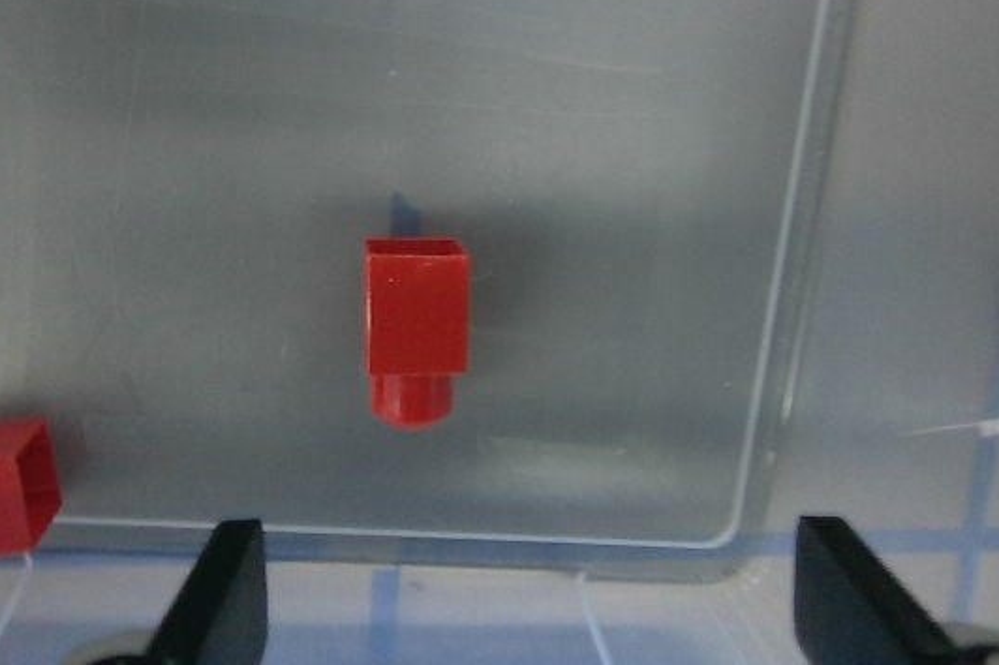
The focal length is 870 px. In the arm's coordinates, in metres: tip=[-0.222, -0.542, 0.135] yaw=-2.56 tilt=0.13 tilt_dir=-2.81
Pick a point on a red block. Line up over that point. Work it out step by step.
Red block: pixel (419, 355)
Spot straight below the gripper: (463, 360)
Offset right in the picture: about -0.013 m
Offset up in the picture: about 0.002 m
Picture right, in the arm's axes = (cos(yaw), sin(yaw)) = (cos(-2.56), sin(-2.56)) = (-0.836, -0.549)
Picture up, in the arm's axes = (-sin(yaw), cos(yaw)) = (0.549, -0.836)
Move = offset right * picture right + offset up * picture up = -0.013 * (-0.836, -0.549) + 0.002 * (0.549, -0.836) = (0.012, 0.005) m
Target = tip + move = (-0.222, -0.542) + (0.012, 0.005) = (-0.210, -0.537) m
Length of the move = sqrt(0.012^2 + 0.005^2) = 0.013 m
Lined up to begin with (within 0.02 m)? 0.013 < 0.02, so yes
